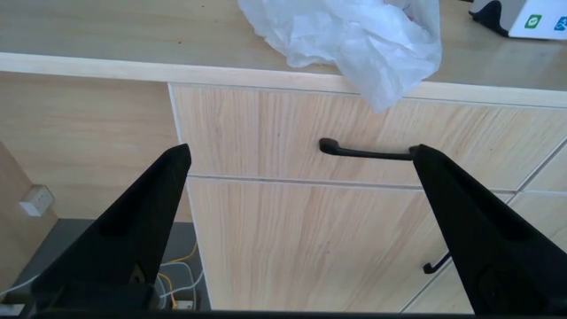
closer: the spot at <399, 276> or the drawer seen at <266, 133>: the drawer seen at <266, 133>
the spot at <289, 61> depth beyond the spot at <454, 241>: 16.6 cm
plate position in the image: not in the image
the spot at <173, 279> vs the spot at <382, 165> depth delta: 69.6 cm
